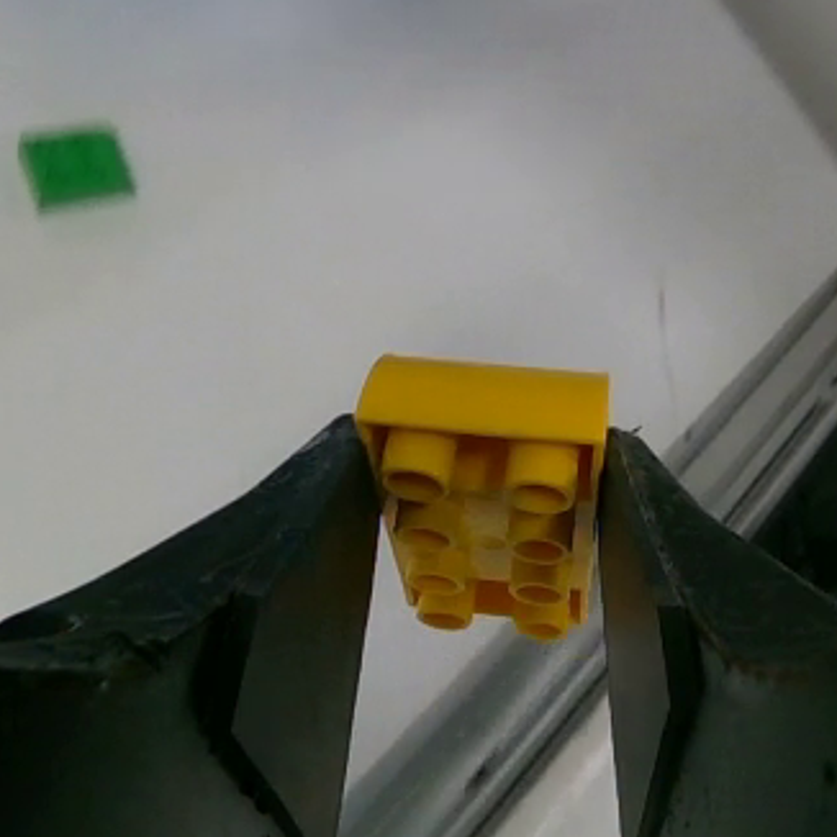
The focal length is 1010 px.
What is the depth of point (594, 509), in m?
0.138
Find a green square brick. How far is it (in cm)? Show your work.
Location: (73, 165)
Opposite edges: (26, 174), (125, 157)
Size in the image = √((125 − 26)² + (174 − 157)²) = 100 px
Actual size ≈ 4.4 cm
Depth = focal length × actual size ÷ size in the image = 1010 × 4.4 ÷ 100 = 44.4 cm
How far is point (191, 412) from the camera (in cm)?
47.5
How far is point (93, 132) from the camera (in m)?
0.476
